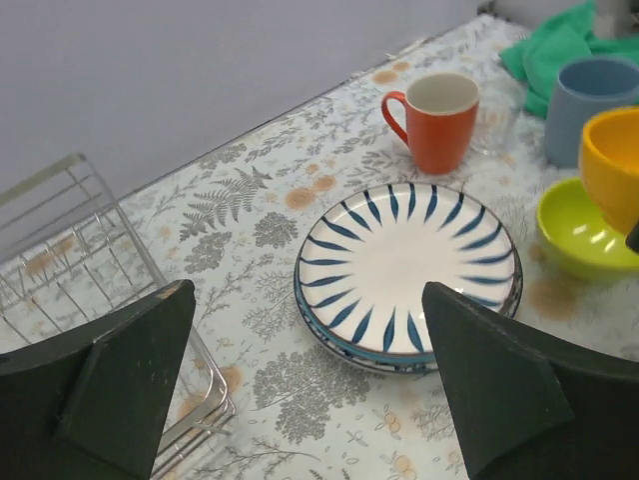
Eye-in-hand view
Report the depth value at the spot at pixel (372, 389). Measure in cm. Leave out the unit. 36.2
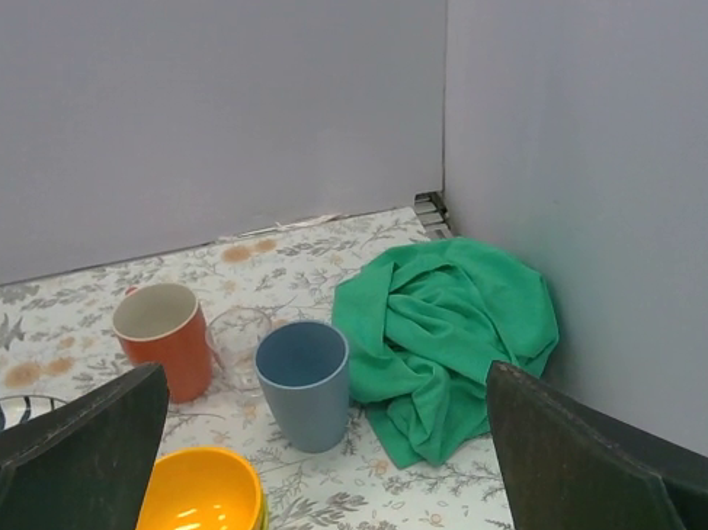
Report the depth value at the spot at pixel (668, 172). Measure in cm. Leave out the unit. 38.1
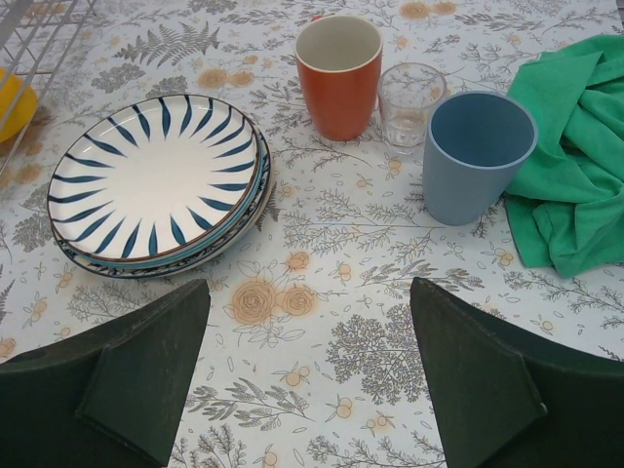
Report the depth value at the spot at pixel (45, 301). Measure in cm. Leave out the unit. 37.1
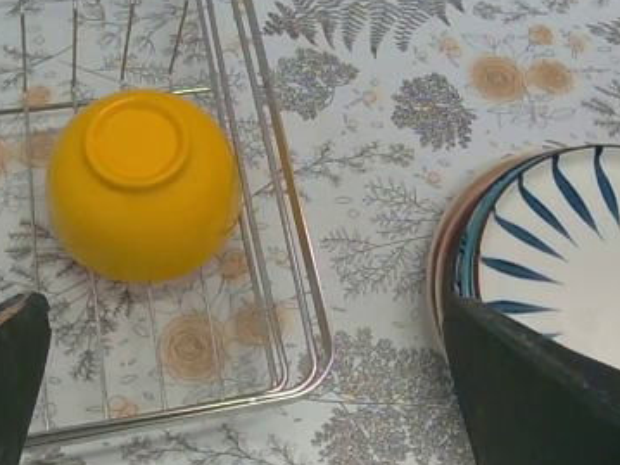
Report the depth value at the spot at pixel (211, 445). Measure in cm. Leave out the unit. 36.0
